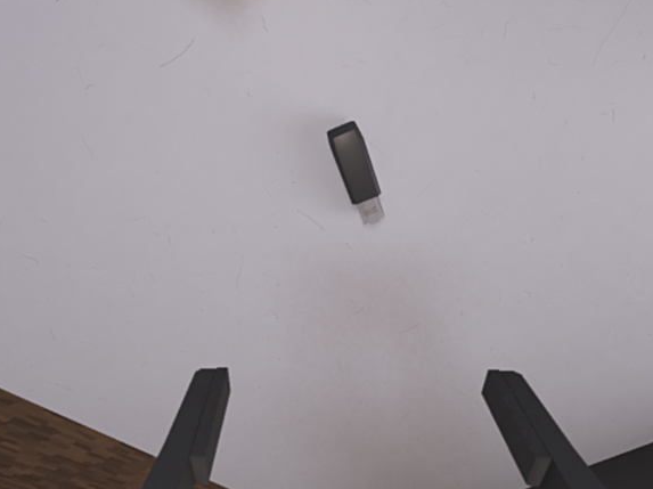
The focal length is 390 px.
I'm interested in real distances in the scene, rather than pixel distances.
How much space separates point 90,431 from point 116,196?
2.156m

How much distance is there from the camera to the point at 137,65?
157 millimetres

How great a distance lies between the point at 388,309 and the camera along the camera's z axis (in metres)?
0.256

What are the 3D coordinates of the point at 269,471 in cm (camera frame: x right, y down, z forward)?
(-5.4, 21.4, 36.2)

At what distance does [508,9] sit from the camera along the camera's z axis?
0.164 meters

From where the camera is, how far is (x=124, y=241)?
202 millimetres

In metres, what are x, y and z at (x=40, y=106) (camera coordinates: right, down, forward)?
(-0.119, -0.057, 0.161)

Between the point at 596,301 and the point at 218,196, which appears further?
the point at 596,301

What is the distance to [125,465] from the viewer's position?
80.58 inches

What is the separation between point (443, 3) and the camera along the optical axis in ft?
0.524

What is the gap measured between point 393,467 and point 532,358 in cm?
18.3

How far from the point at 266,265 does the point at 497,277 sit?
0.147 meters

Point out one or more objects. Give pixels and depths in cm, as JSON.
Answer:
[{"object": "plug", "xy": [357, 170], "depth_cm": 18.2}]

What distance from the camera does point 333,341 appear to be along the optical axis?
0.268 metres

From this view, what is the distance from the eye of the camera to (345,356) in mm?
279

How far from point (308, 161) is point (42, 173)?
0.123 metres
